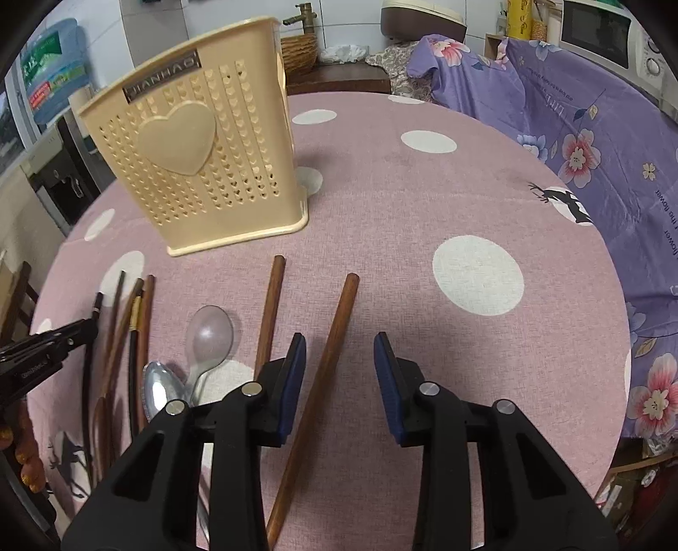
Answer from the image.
Estimate the true distance between the beige perforated holder at <190, 169> and point <196, 304>.
9.5 centimeters.
Estimate the true distance between the brown chopstick at <334, 331> and point <313, 118>.
35.6 centimeters.
Estimate the true distance between point <453, 418> and point <316, 164>.
26.5 centimeters.
Estimate the true distance between point <195, 332> and point <460, 109>.
70.6 centimeters.
